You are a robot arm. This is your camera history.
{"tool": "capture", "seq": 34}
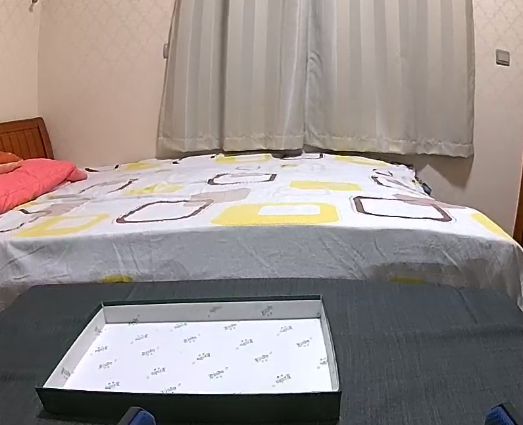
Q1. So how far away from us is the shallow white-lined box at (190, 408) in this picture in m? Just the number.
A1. 0.35

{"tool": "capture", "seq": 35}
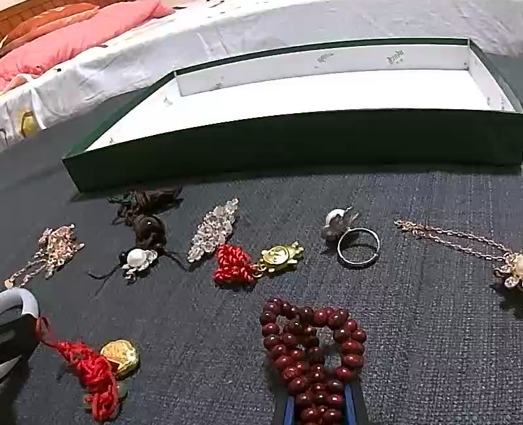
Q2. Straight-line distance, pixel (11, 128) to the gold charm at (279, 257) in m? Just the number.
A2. 1.08

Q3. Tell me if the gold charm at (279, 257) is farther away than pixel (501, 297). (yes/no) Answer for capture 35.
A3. Yes.

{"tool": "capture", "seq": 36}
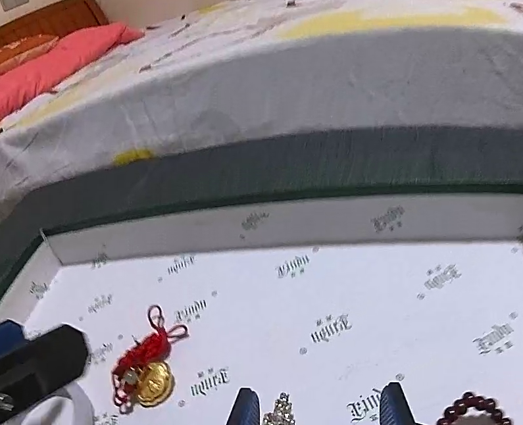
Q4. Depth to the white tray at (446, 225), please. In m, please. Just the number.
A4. 0.19

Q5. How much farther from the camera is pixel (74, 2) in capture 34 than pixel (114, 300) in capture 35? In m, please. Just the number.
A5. 1.92

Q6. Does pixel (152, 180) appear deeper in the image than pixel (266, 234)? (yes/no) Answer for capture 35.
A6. Yes.

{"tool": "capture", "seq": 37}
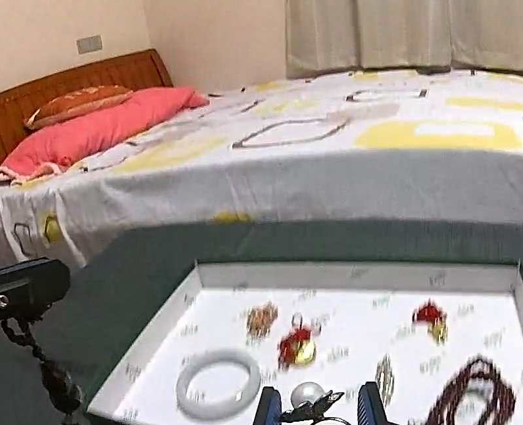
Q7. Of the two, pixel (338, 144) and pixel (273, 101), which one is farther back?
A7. pixel (273, 101)

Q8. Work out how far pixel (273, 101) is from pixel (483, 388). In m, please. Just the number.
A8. 1.24

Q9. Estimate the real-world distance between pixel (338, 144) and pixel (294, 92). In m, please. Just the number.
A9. 0.94

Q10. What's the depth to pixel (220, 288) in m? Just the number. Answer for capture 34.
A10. 0.71

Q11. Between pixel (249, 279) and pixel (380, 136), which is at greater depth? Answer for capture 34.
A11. pixel (380, 136)

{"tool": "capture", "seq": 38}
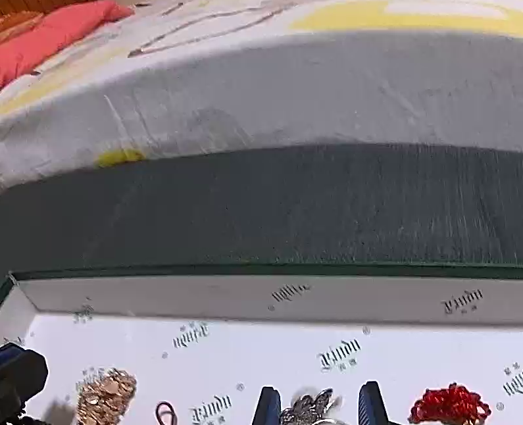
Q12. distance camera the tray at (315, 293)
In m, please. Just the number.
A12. 0.16

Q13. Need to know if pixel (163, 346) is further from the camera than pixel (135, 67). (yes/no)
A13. No.

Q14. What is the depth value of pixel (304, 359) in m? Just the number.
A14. 0.16

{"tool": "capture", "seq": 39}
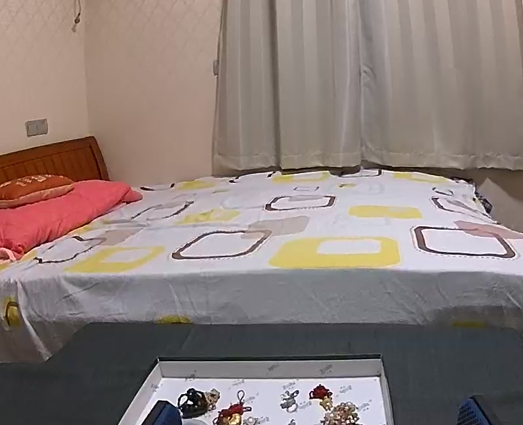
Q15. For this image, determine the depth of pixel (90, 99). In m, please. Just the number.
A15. 2.41

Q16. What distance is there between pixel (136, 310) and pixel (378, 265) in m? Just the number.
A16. 0.51

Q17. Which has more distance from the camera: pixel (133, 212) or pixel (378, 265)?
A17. pixel (133, 212)

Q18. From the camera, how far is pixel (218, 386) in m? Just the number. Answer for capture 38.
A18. 0.16

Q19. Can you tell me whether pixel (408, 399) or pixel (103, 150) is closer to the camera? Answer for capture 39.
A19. pixel (408, 399)

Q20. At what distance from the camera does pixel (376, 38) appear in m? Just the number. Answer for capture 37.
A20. 1.69

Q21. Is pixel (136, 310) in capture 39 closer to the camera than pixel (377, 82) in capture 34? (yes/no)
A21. Yes.

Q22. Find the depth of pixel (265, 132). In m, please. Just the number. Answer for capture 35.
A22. 0.24

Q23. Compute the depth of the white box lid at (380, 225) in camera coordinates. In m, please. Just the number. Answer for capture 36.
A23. 0.20

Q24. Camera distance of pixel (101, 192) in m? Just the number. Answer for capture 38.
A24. 0.38

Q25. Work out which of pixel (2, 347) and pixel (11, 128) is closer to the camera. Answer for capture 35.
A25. pixel (2, 347)

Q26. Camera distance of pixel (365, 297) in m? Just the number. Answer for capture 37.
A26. 0.35

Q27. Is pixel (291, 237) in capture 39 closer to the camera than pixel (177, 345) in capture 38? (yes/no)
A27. No.

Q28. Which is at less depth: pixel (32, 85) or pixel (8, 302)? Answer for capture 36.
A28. pixel (8, 302)

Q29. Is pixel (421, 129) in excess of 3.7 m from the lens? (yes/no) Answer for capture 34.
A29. No.

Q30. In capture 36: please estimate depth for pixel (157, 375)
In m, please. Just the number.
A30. 0.17

